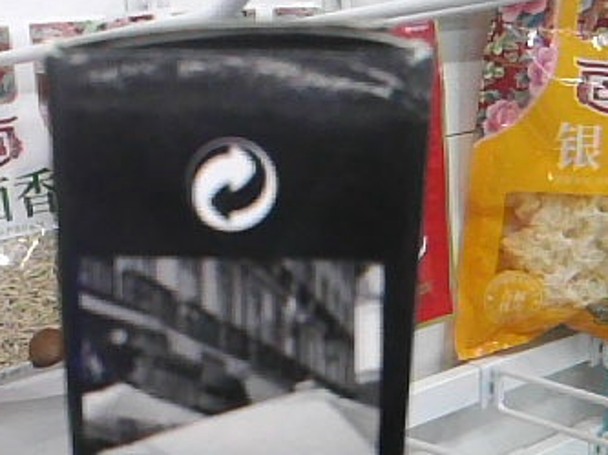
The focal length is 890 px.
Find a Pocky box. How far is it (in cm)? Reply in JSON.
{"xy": [240, 165], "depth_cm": 7.4}
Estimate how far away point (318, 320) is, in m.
0.078
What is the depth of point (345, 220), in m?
0.076
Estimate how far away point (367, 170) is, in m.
0.076
